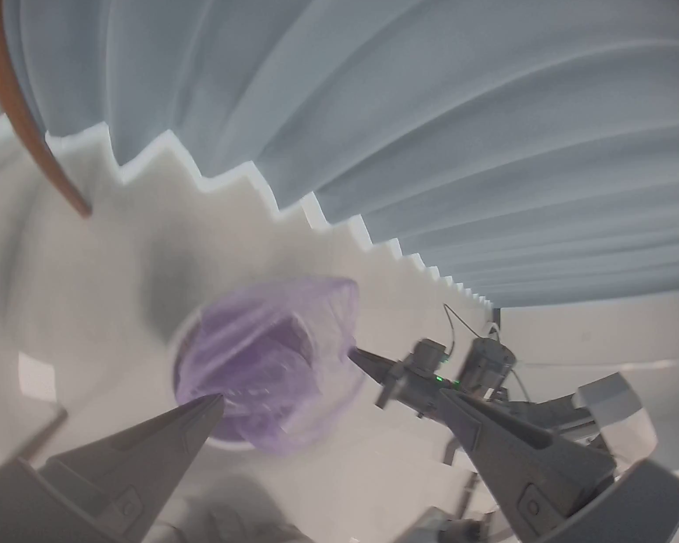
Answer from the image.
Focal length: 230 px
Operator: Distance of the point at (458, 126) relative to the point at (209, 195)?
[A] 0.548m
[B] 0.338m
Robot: [A] 0.548m
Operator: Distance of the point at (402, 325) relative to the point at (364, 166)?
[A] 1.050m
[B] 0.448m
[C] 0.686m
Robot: [C] 0.686m
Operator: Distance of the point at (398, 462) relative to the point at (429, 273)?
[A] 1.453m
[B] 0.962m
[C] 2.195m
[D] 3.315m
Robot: [B] 0.962m
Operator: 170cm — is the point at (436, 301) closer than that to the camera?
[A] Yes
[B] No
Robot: [A] Yes
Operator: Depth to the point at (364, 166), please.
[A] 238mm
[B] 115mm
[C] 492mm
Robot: [C] 492mm
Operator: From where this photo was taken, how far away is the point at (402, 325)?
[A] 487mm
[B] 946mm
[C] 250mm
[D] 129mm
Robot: [B] 946mm
